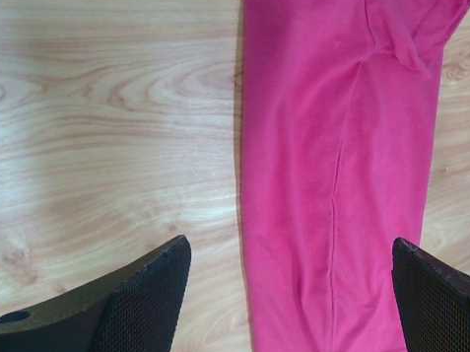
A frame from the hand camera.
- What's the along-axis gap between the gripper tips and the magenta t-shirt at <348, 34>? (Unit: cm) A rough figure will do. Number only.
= 17
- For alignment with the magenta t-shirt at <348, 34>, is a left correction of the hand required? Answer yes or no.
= no
